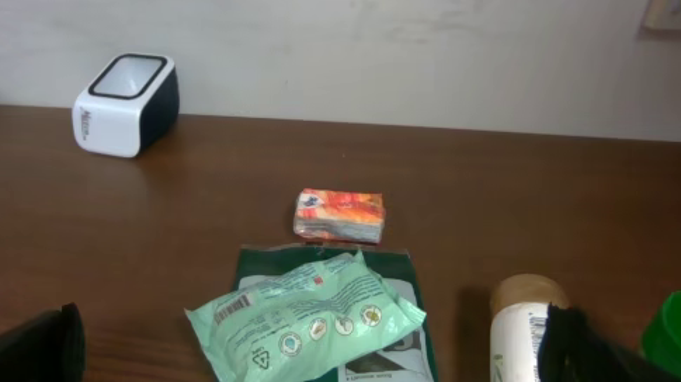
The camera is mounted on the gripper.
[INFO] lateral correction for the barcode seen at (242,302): Left
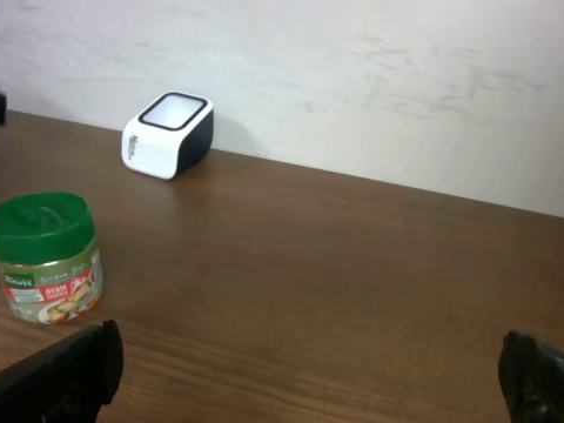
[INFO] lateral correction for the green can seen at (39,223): Left
